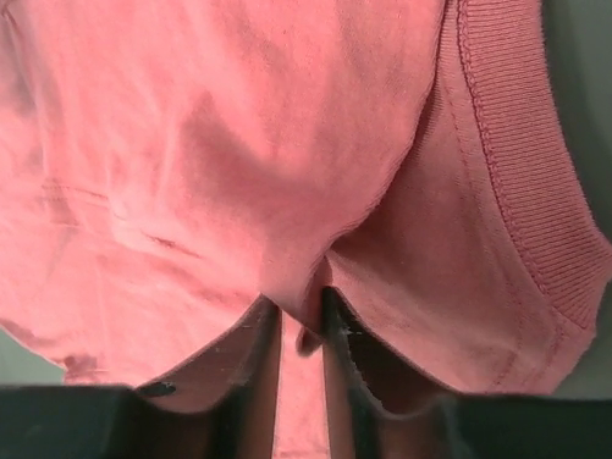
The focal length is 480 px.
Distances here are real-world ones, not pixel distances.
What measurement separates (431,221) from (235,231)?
0.066 m

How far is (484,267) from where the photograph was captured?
125mm

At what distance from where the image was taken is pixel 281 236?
0.491ft

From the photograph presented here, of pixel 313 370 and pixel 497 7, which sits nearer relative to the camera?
pixel 497 7

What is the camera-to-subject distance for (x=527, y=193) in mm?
113

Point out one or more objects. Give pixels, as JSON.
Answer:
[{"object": "ribbed band", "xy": [520, 156]}]

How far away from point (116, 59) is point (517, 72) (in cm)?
15.2

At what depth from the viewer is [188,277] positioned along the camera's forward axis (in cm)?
21.8

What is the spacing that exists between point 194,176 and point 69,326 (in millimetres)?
206

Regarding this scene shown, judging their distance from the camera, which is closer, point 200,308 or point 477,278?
point 477,278

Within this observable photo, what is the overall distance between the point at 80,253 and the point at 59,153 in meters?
0.063

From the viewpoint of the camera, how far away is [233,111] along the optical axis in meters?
0.160

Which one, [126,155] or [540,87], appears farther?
[126,155]

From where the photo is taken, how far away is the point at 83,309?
0.296 m

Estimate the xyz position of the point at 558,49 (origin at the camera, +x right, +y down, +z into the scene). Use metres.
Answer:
(0.057, -0.040, 0.106)

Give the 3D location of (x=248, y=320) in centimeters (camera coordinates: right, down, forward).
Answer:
(-1.4, 2.2, 11.4)

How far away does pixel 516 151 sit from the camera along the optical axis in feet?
0.372

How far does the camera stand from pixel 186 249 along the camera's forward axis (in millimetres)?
207
